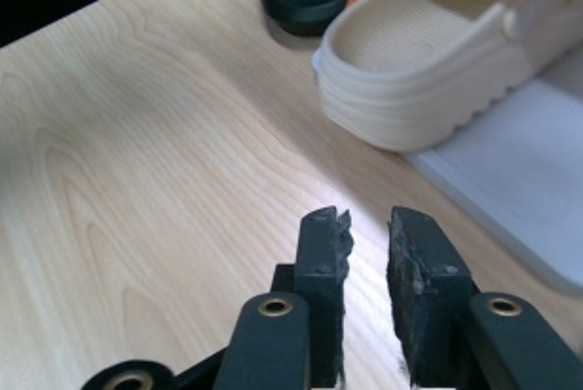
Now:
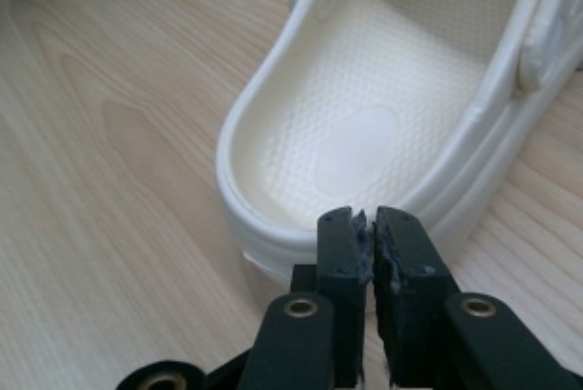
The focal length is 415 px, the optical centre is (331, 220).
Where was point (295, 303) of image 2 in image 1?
on the gripper
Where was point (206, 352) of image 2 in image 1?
out of view
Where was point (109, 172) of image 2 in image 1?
hidden
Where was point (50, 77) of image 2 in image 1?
[76, 248]
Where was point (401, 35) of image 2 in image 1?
hidden
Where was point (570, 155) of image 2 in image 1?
out of view
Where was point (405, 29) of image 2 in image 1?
hidden
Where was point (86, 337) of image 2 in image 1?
out of view
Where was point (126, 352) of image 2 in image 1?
out of view
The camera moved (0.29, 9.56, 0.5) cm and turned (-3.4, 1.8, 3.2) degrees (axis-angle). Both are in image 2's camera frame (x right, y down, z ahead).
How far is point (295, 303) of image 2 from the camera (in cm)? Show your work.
Same point in image 1: it moves with the camera, so can't triangulate
Depth ≈ 7.2 cm
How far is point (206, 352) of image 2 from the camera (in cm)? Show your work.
Same point in image 1: out of view, so can't triangulate
Depth ≈ 15.1 cm
